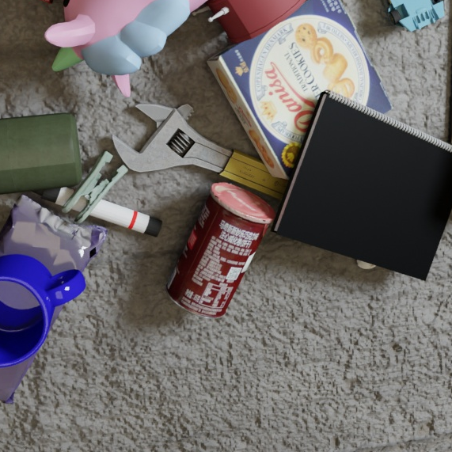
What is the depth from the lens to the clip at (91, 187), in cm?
71.8
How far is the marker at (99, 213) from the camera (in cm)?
73.7
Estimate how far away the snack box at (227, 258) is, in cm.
73.8
